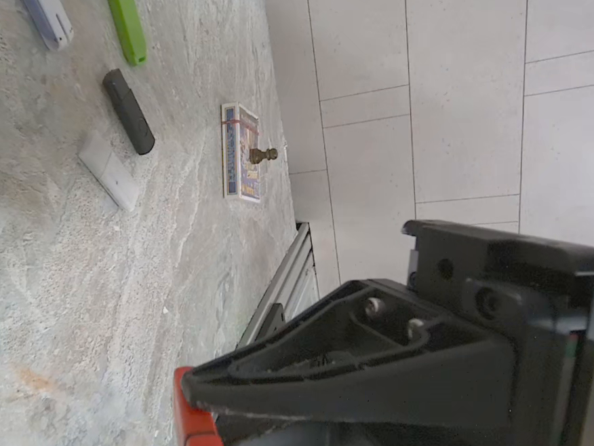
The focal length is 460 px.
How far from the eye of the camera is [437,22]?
0.61m

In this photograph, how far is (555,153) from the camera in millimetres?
653

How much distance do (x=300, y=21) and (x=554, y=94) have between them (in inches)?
12.78

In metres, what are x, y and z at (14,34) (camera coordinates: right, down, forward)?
(-0.136, -0.085, 0.200)

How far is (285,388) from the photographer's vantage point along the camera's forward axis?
0.12 meters

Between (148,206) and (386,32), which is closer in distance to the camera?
(148,206)

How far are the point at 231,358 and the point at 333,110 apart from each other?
570 millimetres

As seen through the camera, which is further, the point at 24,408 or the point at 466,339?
the point at 24,408

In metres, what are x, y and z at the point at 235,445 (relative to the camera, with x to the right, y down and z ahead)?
(-0.019, 0.063, 0.134)

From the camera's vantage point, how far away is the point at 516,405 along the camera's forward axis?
0.416 ft

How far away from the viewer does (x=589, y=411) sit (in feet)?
0.43

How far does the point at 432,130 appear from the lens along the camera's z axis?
0.66 meters

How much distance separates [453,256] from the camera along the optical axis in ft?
0.49

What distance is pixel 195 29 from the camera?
39.2 centimetres

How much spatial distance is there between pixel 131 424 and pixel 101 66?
0.692ft

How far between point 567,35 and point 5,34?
612mm

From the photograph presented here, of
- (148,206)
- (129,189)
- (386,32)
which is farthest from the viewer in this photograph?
(386,32)

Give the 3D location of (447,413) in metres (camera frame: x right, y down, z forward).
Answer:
(0.037, 0.047, 0.125)

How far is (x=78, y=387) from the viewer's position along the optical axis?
9.02 inches

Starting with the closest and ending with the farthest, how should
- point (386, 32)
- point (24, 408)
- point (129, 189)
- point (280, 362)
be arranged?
1. point (280, 362)
2. point (24, 408)
3. point (129, 189)
4. point (386, 32)

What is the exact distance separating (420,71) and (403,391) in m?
0.58

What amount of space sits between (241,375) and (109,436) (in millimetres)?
177

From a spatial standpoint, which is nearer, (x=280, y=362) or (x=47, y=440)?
(x=280, y=362)
